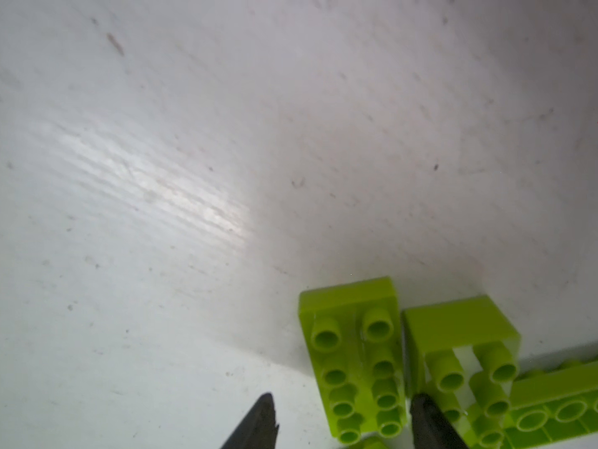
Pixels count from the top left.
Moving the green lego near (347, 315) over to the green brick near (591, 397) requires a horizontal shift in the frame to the right.
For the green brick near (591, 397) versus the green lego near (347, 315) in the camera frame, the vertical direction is down.
